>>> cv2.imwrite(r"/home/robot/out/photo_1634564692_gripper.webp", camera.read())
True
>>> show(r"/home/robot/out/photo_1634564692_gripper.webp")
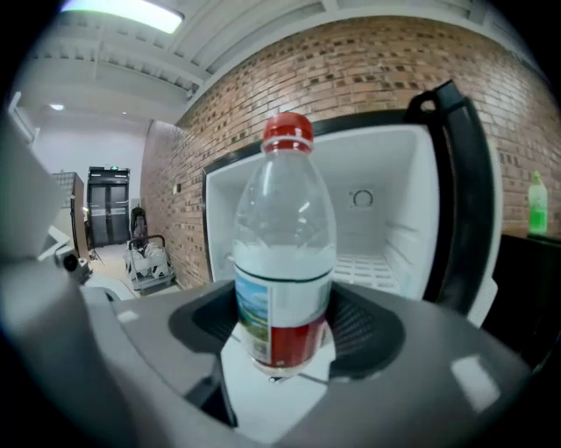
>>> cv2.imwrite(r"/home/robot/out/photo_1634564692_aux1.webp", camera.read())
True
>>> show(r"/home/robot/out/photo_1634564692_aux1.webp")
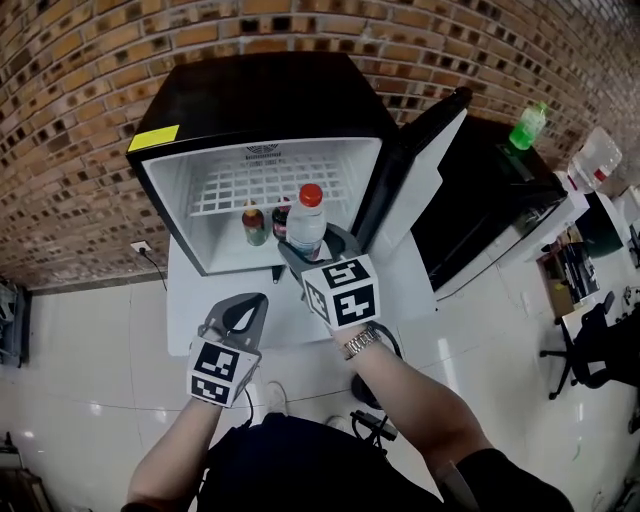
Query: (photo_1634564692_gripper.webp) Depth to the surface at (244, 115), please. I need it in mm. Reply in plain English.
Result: The range from the camera to the surface at (244, 115) is 711 mm.
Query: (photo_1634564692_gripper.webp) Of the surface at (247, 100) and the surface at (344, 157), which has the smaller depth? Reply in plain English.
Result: Measured from the camera, the closer of the surface at (247, 100) and the surface at (344, 157) is the surface at (344, 157).
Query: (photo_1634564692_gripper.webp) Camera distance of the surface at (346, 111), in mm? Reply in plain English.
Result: In camera coordinates, the surface at (346, 111) has a depth of 432 mm.
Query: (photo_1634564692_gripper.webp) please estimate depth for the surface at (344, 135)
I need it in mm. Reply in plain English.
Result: From where the picture was taken, the surface at (344, 135) is about 125 mm away.
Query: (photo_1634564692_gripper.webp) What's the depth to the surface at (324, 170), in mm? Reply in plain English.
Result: The surface at (324, 170) lies at roughly 222 mm from the camera.
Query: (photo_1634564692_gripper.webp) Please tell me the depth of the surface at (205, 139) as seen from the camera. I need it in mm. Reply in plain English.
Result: The estimated depth of the surface at (205, 139) from the camera is 959 mm.
